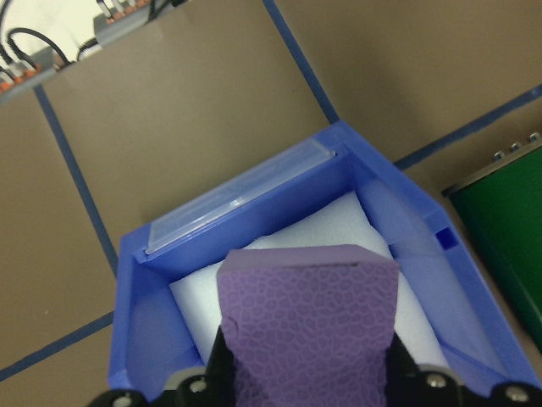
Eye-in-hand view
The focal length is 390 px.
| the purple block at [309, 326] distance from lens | 13 cm |
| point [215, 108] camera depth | 42 cm |
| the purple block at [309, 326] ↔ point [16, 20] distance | 53 cm |
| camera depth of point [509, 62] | 40 cm |
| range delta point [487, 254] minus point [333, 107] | -9 cm |
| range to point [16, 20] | 46 cm |
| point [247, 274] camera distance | 13 cm |
